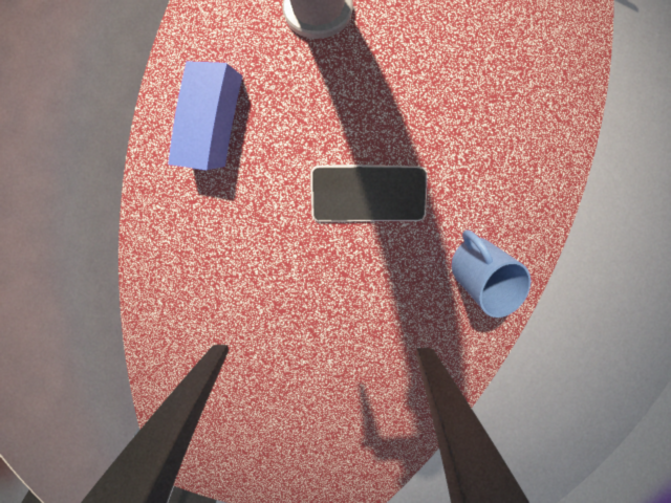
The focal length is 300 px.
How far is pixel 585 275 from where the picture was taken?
4.069 feet

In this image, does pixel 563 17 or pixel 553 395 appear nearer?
pixel 563 17

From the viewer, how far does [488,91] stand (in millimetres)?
344

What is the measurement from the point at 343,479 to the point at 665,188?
236.5 centimetres

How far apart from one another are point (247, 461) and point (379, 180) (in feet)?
2.29

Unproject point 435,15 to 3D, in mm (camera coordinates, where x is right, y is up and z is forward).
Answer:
(137, 324, 308)

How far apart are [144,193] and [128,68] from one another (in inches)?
12.00

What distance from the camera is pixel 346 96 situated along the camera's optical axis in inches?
13.80

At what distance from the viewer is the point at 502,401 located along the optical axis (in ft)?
4.97

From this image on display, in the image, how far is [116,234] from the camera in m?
0.58

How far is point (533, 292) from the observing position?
1.470ft

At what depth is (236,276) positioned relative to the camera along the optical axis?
0.43 meters

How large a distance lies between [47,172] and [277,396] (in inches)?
22.36

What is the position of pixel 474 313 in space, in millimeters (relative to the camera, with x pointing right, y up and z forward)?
(230, -103, 457)

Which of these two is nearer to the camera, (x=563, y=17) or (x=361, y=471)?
(x=563, y=17)

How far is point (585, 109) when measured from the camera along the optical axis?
1.122 ft

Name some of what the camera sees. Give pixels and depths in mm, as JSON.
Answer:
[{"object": "phone", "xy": [368, 193], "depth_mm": 384}, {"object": "block", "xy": [204, 115], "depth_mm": 295}, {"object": "mug", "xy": [501, 283], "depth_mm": 394}]

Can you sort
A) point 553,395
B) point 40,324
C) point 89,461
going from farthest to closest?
point 553,395 > point 89,461 > point 40,324
